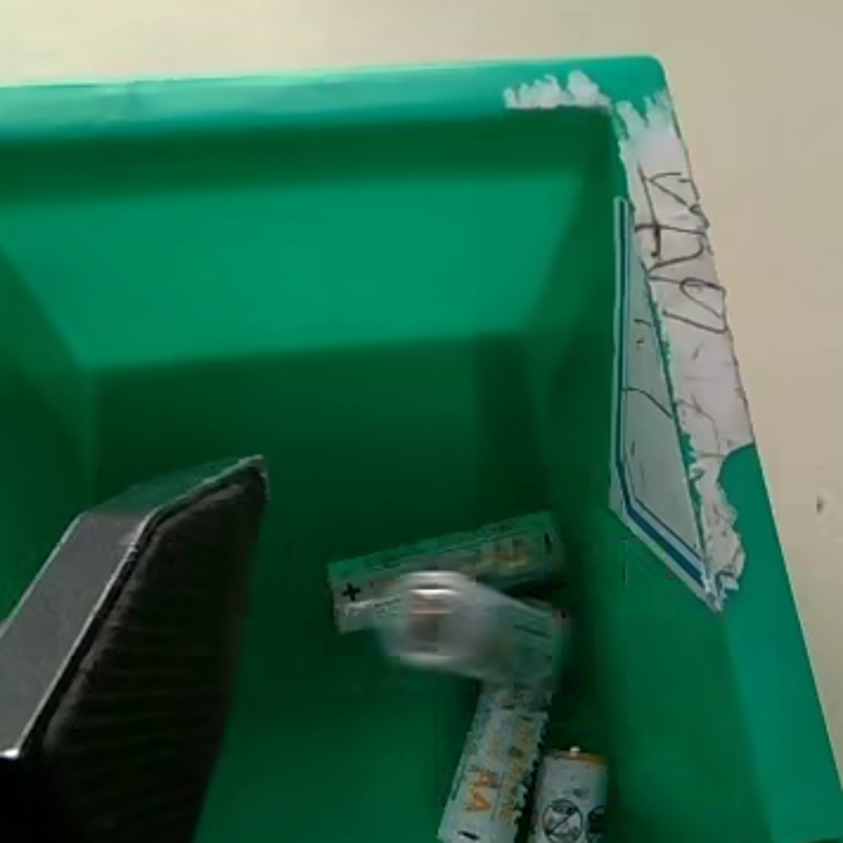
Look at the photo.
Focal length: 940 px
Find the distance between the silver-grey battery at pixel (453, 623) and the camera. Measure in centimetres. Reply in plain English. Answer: Estimated at 18cm.
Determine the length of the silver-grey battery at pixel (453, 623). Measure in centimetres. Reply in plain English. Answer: Around 4cm, longest side.
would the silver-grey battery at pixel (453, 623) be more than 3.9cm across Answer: Nope
